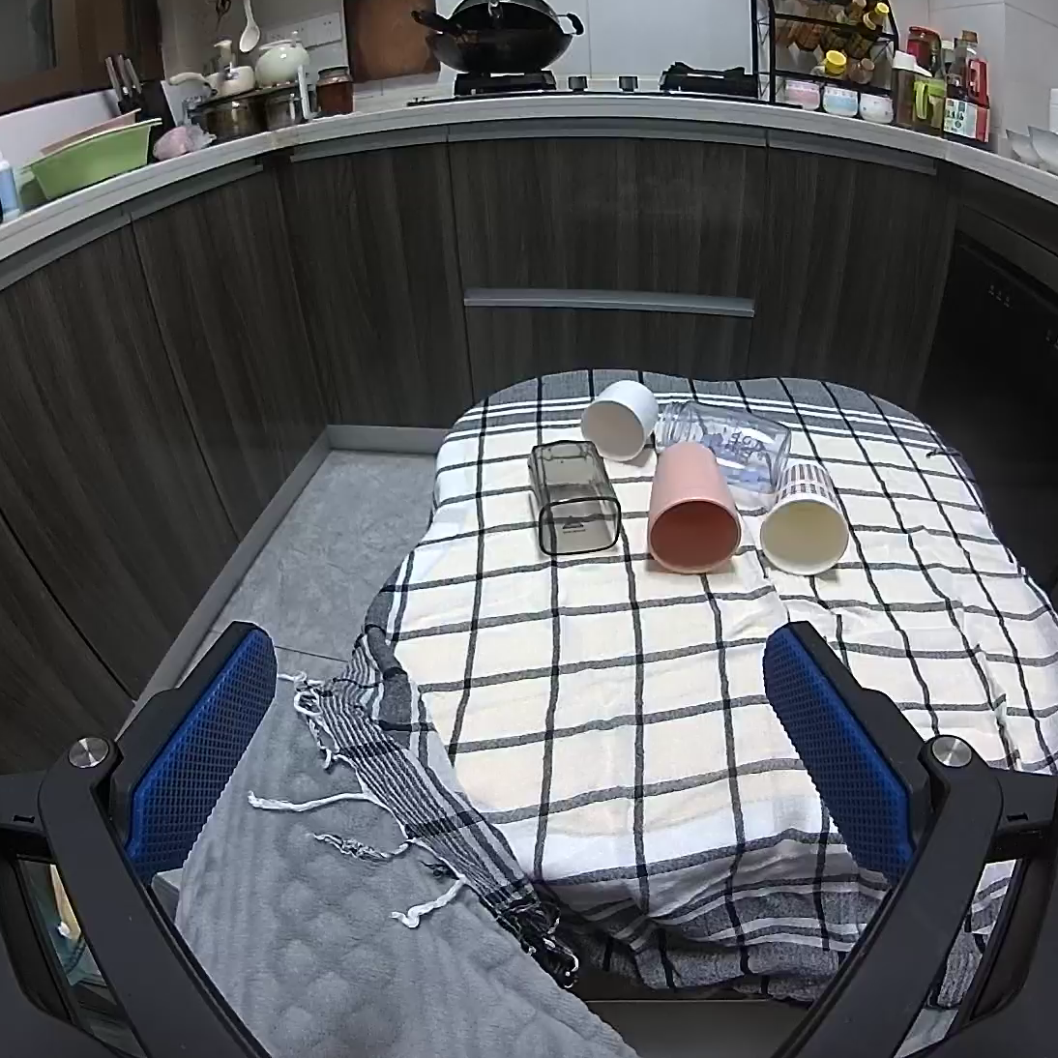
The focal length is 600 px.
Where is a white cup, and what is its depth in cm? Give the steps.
Position in the image: (620, 419)
Edges: (598, 395), (646, 443)
Size in pixels = √((646 − 598)² + (443 − 395)²) = 68 px
Actual size ≈ 6.6 cm
Depth = focal length × actual size ÷ size in pixels = 600 × 6.6 ÷ 68 = 58.2 cm
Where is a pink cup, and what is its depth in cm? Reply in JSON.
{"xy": [695, 524], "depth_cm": 46.0}
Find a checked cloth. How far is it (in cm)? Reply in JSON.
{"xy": [593, 703], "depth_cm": 37.2}
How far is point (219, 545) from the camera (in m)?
1.044
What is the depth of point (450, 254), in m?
1.159
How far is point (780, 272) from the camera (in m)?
1.050
